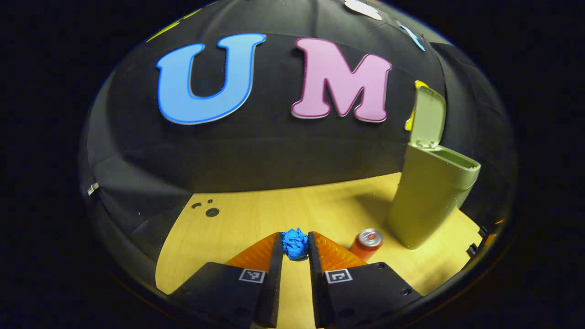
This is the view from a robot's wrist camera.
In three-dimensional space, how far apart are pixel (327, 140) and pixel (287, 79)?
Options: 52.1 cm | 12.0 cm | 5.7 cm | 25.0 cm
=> 25.0 cm
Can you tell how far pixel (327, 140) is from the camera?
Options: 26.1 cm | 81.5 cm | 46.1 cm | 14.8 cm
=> 46.1 cm
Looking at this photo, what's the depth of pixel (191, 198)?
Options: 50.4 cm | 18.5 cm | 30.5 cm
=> 50.4 cm
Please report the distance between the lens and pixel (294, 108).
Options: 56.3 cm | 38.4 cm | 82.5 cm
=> 38.4 cm
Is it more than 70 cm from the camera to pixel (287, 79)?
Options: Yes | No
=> No
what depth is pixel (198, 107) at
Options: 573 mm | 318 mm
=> 318 mm
